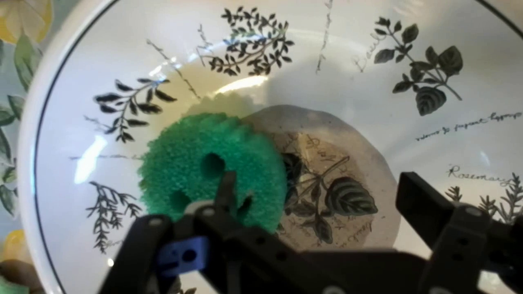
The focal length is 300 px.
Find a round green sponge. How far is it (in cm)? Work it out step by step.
Position in the image: (184, 143)
Opposite edges: (142, 159), (286, 178)
Span in pixels = √((286 - 142)² + (178 - 159)²) = 145 px
Actual span ≈ 9.1 cm
Depth = focal length · actual span / span in pixels = 300 · 9.1 / 145 = 18.8 cm
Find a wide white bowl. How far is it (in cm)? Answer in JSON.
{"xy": [334, 90], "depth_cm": 19.0}
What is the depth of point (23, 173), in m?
0.19
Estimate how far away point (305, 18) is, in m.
0.17
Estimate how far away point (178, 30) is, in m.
0.18
